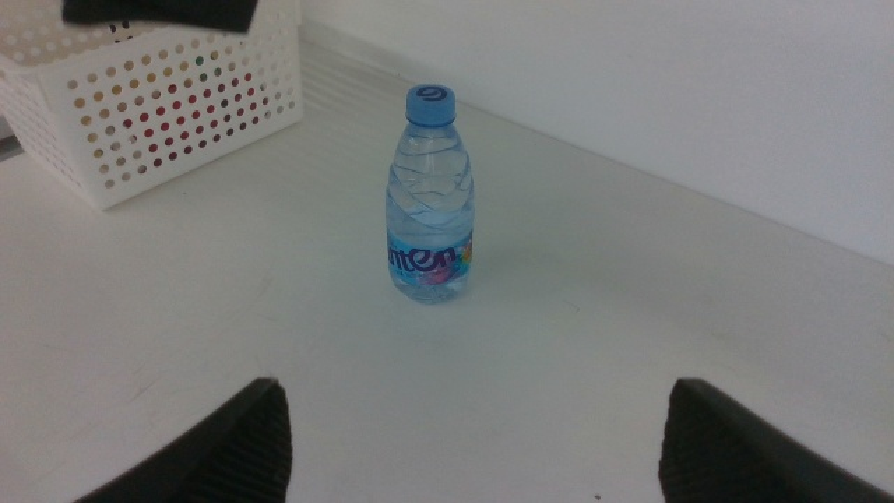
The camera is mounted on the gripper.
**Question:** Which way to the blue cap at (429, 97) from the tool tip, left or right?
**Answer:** Going by the photo, left.

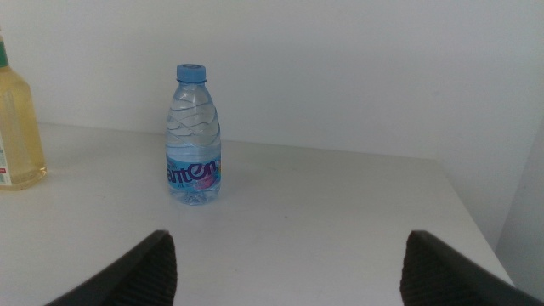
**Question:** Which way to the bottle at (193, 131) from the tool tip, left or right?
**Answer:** Going by the photo, left.

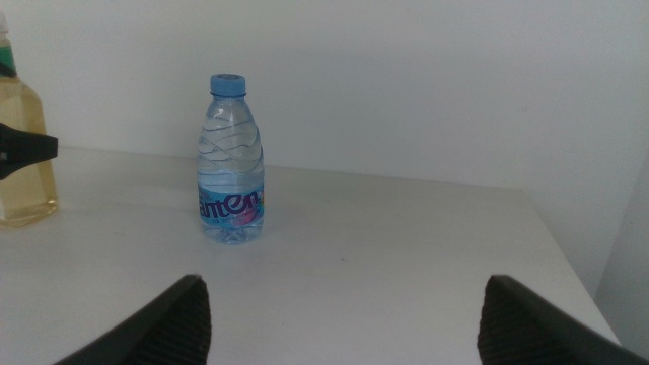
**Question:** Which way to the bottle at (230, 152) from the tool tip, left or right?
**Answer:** Going by the photo, left.

